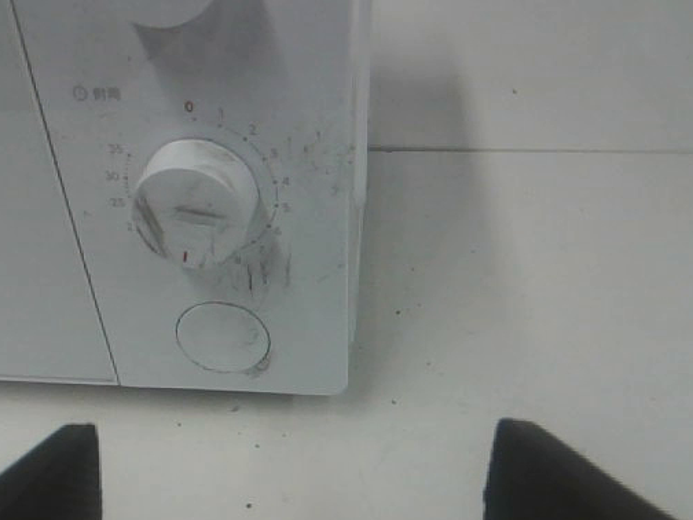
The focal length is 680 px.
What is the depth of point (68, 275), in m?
0.249
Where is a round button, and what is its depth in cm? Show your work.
Pixel: (220, 337)
Opposite edges: (176, 335), (268, 339)
Size in the image = sqrt((268 - 176)^2 + (339 - 335)^2) = 92 px
True size ≈ 3.5 cm
Depth = focal length * true size / size in the image = 680 * 3.5 / 92 = 25.9 cm
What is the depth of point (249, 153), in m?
0.209
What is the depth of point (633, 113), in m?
0.511
